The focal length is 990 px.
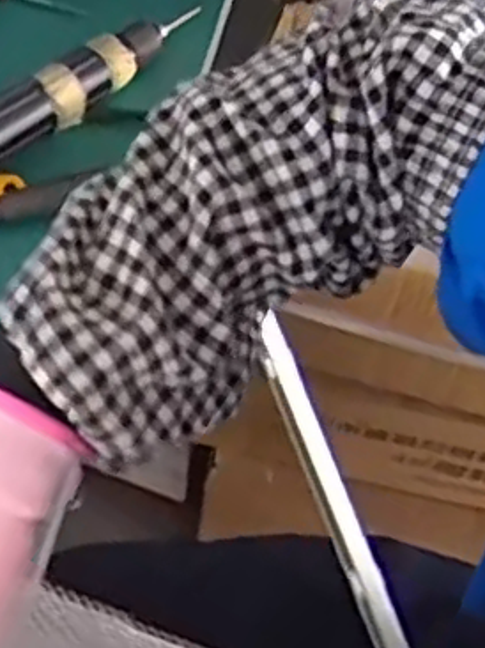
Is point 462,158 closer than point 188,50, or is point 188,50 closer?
point 462,158

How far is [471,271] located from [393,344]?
43.5 centimetres

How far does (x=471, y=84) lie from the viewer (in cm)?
33.8

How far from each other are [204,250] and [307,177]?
0.045m

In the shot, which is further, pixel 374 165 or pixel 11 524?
pixel 374 165

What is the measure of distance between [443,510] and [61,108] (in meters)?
0.618

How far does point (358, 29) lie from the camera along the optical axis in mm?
367

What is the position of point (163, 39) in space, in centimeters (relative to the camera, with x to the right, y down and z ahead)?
(-5.4, -19.6, 66.0)

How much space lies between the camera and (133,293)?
32.9cm

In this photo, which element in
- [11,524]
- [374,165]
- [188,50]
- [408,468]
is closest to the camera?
[11,524]

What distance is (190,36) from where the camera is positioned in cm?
67.0

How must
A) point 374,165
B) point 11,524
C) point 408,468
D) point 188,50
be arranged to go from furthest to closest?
point 408,468 > point 188,50 > point 374,165 > point 11,524

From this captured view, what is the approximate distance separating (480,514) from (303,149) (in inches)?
29.62

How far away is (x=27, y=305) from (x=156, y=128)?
88 millimetres

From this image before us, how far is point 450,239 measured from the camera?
34.7 cm

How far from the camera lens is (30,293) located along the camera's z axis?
12.97 inches

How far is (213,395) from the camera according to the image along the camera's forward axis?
36.8cm

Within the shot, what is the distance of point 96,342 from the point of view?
0.317 metres

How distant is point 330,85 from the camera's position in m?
0.351

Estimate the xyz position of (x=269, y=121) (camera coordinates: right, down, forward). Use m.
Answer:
(0.010, -0.074, 0.356)

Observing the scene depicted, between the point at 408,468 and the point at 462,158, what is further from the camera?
the point at 408,468

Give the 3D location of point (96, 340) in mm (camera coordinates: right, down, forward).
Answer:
(-47, 5, 317)

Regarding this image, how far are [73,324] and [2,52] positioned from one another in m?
0.426
